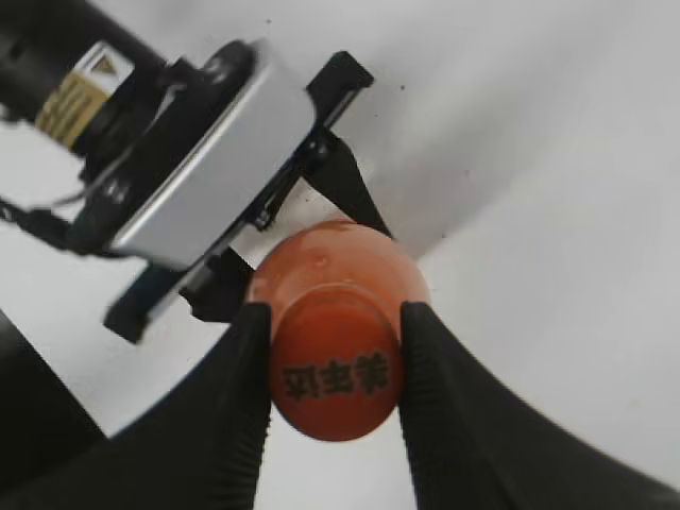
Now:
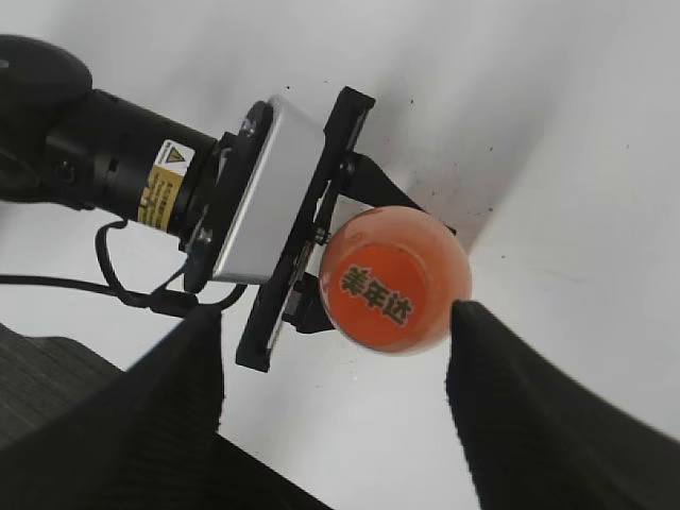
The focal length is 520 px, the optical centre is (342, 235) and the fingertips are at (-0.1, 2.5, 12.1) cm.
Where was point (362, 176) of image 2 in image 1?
[333, 166]
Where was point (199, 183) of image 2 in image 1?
[128, 108]
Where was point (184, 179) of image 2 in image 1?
[110, 98]
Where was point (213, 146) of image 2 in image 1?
[159, 69]
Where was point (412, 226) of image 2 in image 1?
[385, 266]
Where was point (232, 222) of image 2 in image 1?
[157, 189]
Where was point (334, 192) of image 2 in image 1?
[295, 174]
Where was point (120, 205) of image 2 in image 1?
[16, 98]
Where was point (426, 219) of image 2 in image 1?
[399, 258]
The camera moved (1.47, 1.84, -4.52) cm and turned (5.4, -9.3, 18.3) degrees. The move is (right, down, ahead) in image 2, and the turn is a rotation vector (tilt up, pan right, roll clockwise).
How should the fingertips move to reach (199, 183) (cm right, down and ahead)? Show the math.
Match in image 1: (128, 108)
Lens distortion: small
With the camera's turn undone = (128, 108) rotated by (-5.4, 9.3, -18.3) degrees = (203, 219)
Parallax in y = 219 − 183 = 36 px
Pixels from centre = 219 − 235 = -16 px
Depth = (focal length × move down − pixels from centre × move ahead) / parallax = (520 × 1.84 − (-16) × (-4.52)) / 36 = (956.8 − 72.32) / 36 = 884.48 / 36 = 24.6 cm
Right of the camera = (x − centre x) × depth / focal length = (199 − 342) × 24.6 / 520 = -6.8 cm
Down from the camera = (y − centre y) × depth / focal length = (183 − 235) × 24.6 / 520 = -2.5 cm
Offset = (right, down, depth) − fingertips = (-6.8, -2.5, 24.6) − (-0.1, 2.5, 12.1) = (-6.7, -5.0, 12.5) cm
Is that point where the fingertips would close? no
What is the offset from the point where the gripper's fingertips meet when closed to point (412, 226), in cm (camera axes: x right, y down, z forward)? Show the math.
Match in image 1: (385, 266)
Lens distortion: small
With the camera's turn undone = (385, 266) rotated by (-5.4, 9.3, -18.3) degrees = (487, 287)
Parallax in x = 487 − 412 = 75 px
Pixels from centre = 487 − 342 = 145 px
Depth = (focal length × move right − pixels from centre × move ahead) / parallax = (520 × 1.47 − 145 × (-4.52)) / 75 = (764.4 − (-655.4)) / 75 = 1419.8 / 75 = 18.9 cm
Right of the camera = (x − centre x) × depth / focal length = (412 − 342) × 18.9 / 520 = 2.5 cm
Down from the camera = (y − centre y) × depth / focal length = (226 − 235) × 18.9 / 520 = -0.3 cm
Offset = (right, down, depth) − fingertips = (2.5, -0.3, 18.9) − (-0.1, 2.5, 12.1) = (2.6, -2.8, 6.8) cm
Is that point where the fingertips would close? no
